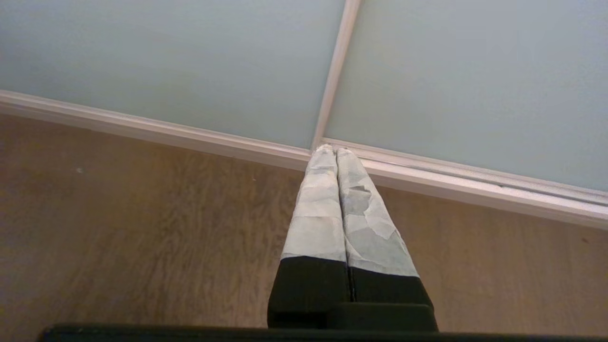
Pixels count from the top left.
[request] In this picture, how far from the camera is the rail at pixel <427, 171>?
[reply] 75.5 centimetres.
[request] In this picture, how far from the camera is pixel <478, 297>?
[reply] 73.5 centimetres.
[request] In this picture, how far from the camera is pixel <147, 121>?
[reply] 73.5 centimetres.
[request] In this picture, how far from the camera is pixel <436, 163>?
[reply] 73.7 centimetres.
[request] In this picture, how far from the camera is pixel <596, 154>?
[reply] 60.9 centimetres.
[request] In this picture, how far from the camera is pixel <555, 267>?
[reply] 78.9 centimetres.
